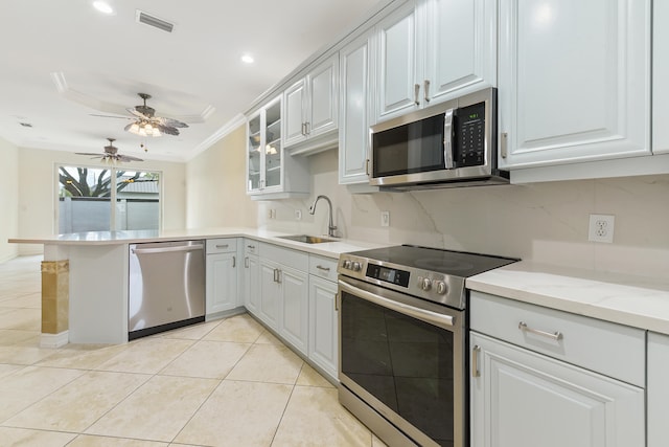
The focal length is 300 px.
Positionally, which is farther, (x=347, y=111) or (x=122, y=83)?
(x=122, y=83)

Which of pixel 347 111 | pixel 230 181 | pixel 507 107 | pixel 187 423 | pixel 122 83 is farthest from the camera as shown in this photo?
pixel 230 181

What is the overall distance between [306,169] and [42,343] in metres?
2.75

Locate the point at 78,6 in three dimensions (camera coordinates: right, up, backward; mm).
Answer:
(-1891, 1601, -2209)

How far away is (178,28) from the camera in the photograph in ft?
8.04

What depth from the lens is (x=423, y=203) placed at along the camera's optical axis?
2.04 m

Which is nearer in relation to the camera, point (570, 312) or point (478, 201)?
point (570, 312)

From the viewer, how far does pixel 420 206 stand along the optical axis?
2.06m

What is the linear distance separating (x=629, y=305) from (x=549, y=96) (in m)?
0.80

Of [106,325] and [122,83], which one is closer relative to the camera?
[106,325]

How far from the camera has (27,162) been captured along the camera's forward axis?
270 inches

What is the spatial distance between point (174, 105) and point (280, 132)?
2438 millimetres

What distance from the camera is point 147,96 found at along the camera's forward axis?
4039 mm

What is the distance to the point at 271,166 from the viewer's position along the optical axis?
3324 millimetres

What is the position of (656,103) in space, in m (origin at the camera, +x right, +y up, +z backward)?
(1.03, 0.38, -0.95)

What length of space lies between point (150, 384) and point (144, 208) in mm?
7865

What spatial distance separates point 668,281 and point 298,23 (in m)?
2.68

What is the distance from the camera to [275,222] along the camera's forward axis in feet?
12.6

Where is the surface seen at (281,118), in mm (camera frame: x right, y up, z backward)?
(-524, 1038, -2965)

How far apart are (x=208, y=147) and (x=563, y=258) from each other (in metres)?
6.71

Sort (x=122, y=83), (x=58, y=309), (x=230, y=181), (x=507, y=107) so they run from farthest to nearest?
(x=230, y=181) → (x=122, y=83) → (x=58, y=309) → (x=507, y=107)

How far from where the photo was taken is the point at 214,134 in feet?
19.2

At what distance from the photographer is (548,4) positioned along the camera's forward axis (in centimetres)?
117
